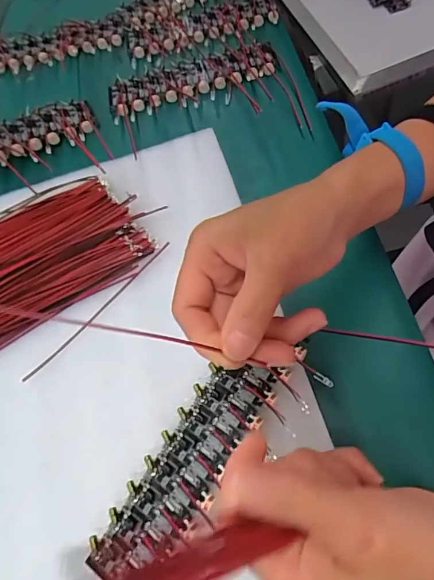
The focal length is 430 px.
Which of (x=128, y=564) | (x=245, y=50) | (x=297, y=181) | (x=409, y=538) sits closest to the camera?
(x=409, y=538)

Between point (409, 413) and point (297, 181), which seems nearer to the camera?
point (409, 413)

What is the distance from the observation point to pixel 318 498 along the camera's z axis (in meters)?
0.17

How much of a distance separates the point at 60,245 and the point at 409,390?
258 millimetres

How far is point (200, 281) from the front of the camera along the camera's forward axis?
20.2cm

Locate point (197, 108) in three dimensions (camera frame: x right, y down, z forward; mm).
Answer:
(-17, -164, 379)

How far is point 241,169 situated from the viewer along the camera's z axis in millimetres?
350

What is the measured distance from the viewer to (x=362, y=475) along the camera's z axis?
197mm

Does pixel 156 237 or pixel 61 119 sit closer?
pixel 156 237

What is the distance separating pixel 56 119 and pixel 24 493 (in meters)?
0.31

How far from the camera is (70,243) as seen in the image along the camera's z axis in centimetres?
32.1

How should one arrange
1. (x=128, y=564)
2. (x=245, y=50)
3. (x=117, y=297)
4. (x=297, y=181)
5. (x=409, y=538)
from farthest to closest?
(x=245, y=50), (x=297, y=181), (x=117, y=297), (x=128, y=564), (x=409, y=538)

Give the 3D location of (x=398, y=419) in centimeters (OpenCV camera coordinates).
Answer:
(10.8, 7.6, 25.3)

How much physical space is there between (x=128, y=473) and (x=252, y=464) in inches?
4.19

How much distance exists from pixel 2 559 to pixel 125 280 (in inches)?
6.74

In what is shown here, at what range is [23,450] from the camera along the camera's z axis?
0.28 metres

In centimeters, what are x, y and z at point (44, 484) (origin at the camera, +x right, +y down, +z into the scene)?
(-9.9, 11.2, 26.9)

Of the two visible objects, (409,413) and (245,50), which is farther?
(245,50)

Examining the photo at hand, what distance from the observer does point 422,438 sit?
245 millimetres

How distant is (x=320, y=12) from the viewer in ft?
2.86

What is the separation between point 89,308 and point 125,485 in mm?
117

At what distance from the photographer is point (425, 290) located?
355 millimetres

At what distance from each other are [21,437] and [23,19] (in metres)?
0.49
